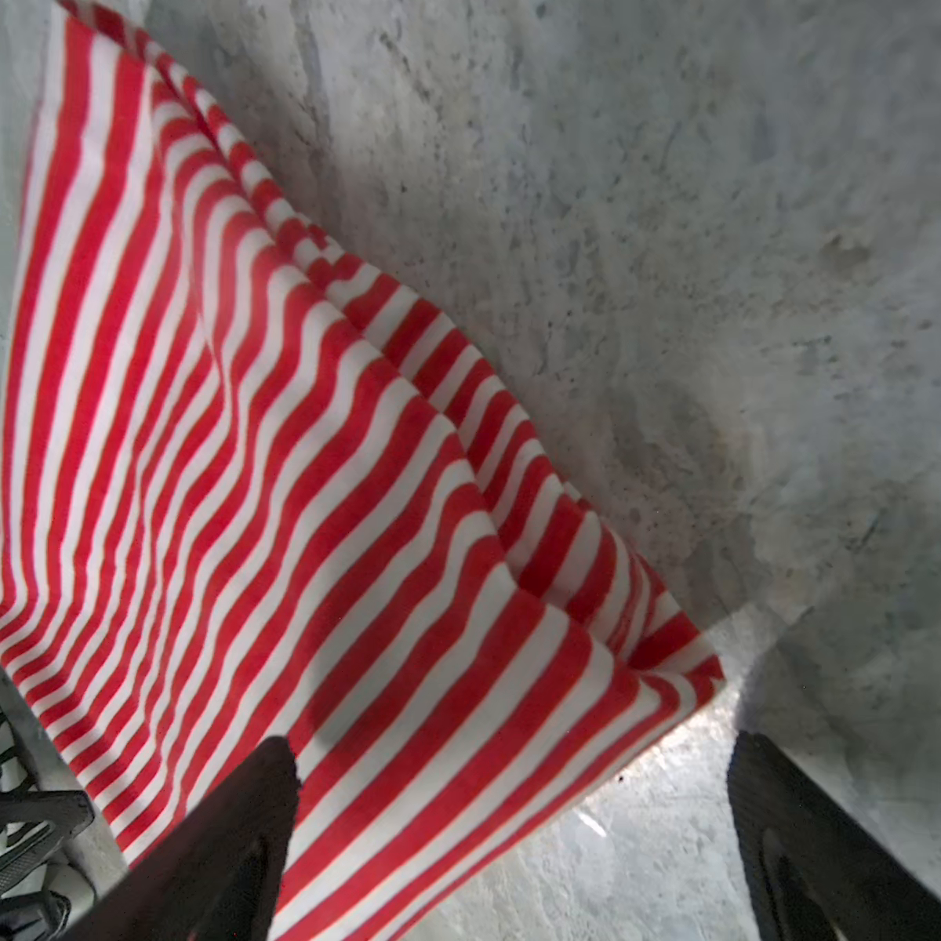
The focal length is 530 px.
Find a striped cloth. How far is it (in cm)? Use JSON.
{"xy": [298, 546], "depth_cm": 11.3}
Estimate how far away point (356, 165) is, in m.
0.113
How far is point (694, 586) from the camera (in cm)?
10.0
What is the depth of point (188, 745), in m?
0.148
